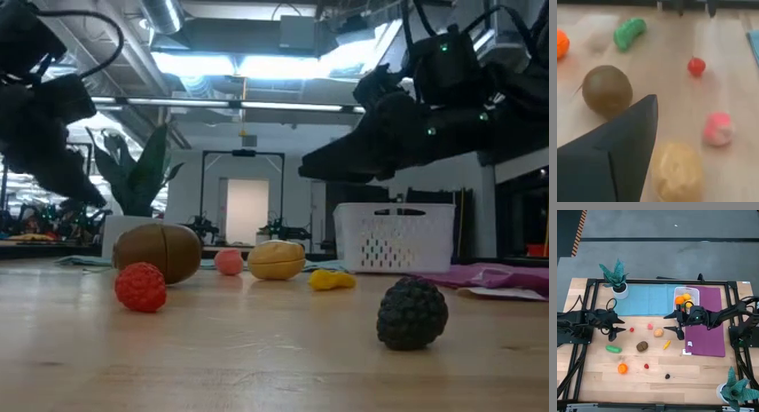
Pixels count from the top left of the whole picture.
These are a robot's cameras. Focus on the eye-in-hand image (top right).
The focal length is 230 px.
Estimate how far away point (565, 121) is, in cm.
25.4
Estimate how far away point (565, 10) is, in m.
0.504
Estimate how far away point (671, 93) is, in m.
0.294
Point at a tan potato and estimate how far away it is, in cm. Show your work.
Location: (676, 168)
Edge pixels: (652, 171), (702, 171)
Apparent size = 702 - 652 = 50 px
Actual size: about 4.0 cm
Depth = focal length * actual size / apparent size = 230 * 4.0 / 50 = 18.4 cm
